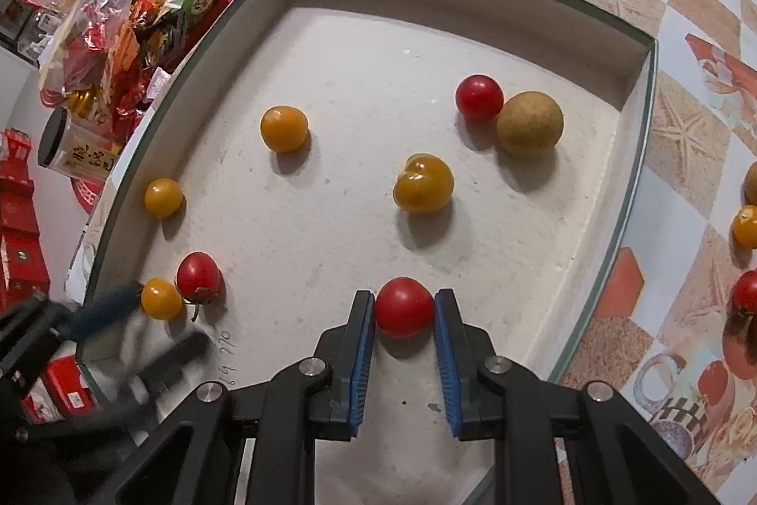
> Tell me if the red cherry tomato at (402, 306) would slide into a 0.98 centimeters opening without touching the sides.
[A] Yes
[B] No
B
